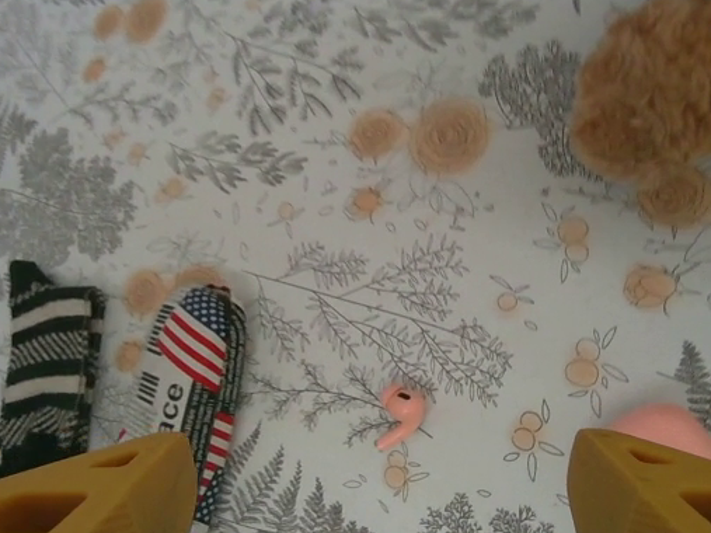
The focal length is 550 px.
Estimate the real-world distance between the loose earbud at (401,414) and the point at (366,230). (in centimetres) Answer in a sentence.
I'd say 9.4 cm.
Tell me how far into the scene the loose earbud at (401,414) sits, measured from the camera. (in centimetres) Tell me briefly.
24.6 cm.
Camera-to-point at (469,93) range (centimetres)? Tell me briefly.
Estimated at 27.4 cm.
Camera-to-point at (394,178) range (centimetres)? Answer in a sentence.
It's about 28.4 cm away.
